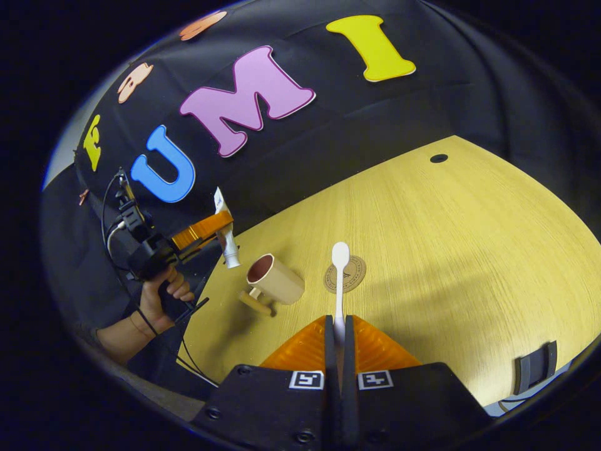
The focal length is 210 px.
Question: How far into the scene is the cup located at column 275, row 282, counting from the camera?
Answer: Roughly 36.1 centimetres.

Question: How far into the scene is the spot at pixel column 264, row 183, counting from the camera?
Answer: Roughly 71.0 centimetres.

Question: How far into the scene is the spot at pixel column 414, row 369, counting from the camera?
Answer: Roughly 5.2 centimetres.

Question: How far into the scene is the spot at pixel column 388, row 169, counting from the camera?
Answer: Roughly 56.0 centimetres.

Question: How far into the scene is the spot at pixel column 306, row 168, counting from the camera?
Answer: Roughly 65.8 centimetres.

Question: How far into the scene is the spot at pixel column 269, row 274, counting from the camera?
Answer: Roughly 35.4 centimetres.

